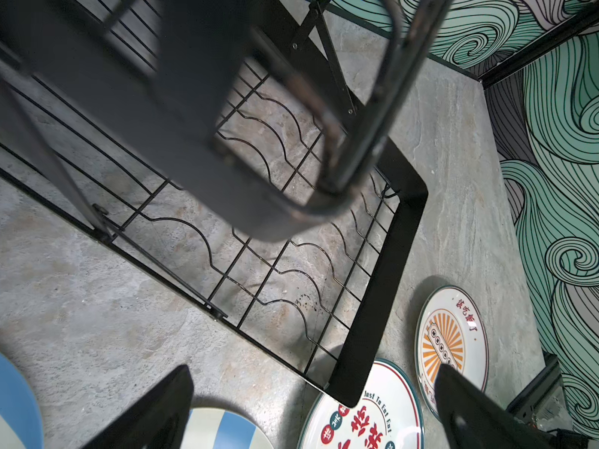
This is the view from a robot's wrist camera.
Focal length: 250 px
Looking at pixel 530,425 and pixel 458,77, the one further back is pixel 458,77.
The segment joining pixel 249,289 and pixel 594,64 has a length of 84.4 centimetres.
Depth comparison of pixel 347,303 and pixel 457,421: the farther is pixel 347,303.
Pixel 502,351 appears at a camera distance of 49.5 centimetres.
